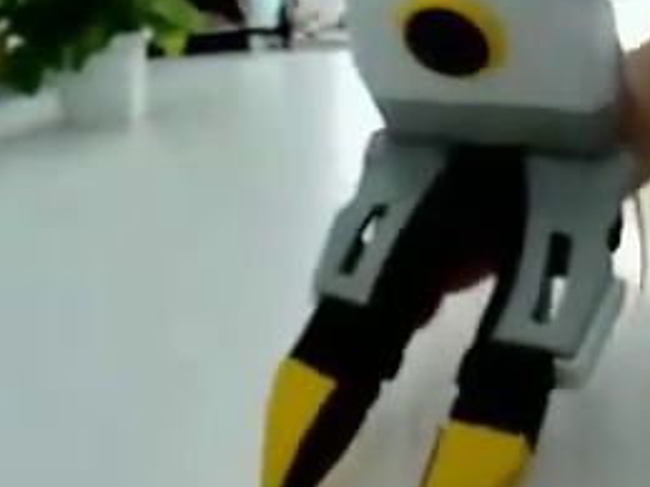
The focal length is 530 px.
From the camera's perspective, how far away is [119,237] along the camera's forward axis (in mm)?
340

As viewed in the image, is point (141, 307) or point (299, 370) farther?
point (141, 307)

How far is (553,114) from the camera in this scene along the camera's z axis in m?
0.129

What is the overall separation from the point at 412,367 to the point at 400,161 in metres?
0.087

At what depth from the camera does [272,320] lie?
24.5 centimetres

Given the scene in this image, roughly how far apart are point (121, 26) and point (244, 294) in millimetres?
549

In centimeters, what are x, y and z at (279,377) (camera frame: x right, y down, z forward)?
(-1.3, 3.9, 15.1)

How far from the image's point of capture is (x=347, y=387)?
0.483 ft

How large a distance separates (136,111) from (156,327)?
60.0 centimetres

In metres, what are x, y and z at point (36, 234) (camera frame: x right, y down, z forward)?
(-0.210, -0.009, 0.349)

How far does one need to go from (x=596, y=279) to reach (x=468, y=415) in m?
0.047

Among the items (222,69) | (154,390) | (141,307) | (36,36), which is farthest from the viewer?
(222,69)

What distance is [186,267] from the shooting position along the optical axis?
29.7 cm

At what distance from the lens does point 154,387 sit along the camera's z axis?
0.199m

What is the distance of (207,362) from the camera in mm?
214

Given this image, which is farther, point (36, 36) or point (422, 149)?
point (36, 36)

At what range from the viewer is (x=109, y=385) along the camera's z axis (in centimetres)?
19.9

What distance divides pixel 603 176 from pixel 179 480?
159 mm

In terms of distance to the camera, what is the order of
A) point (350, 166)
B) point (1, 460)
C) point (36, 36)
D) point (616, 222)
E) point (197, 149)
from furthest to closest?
point (36, 36), point (197, 149), point (350, 166), point (1, 460), point (616, 222)

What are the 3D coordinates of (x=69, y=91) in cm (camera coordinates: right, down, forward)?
(-37.0, -22.9, 69.7)

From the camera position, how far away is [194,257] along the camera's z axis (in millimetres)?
308

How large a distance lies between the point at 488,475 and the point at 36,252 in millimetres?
314

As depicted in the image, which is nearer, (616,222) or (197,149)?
(616,222)
